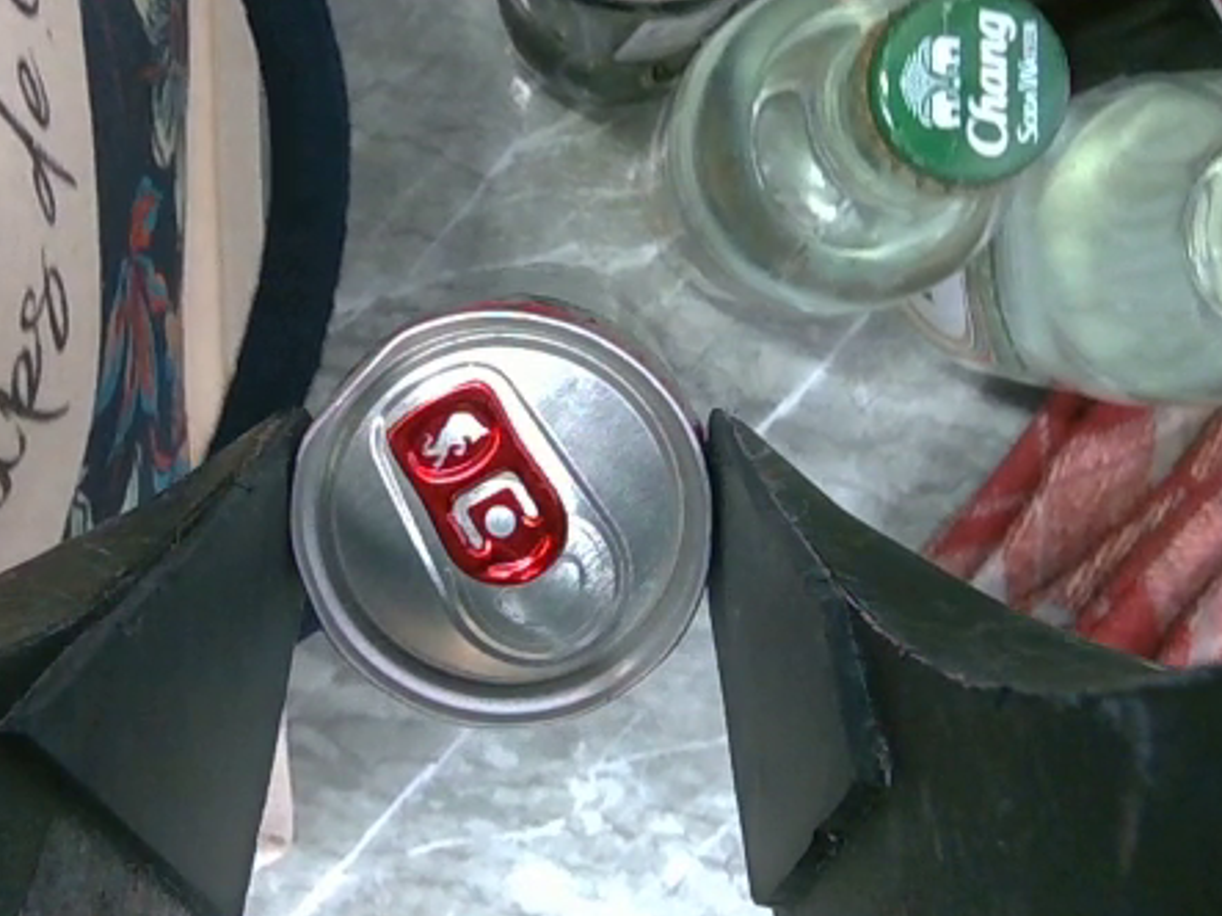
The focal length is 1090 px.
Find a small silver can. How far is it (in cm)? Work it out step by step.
Pixel: (503, 506)
Edge pixels: (455, 313), (549, 719)
Size in pixels = sqrt((549 - 455)^2 + (719 - 313)^2) = 417 px
Real size ≈ 5.1 cm
Depth = focal length * real size / size in pixels = 1090 * 5.1 / 417 = 13.3 cm
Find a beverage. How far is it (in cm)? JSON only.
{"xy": [1201, 244], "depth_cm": 17.6}
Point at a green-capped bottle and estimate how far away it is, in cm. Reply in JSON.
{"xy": [850, 125], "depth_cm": 15.4}
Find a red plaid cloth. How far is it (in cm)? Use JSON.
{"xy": [1176, 533], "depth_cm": 27.2}
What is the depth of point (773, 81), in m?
0.18
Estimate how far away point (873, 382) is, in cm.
31.2
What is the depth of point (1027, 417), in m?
0.31
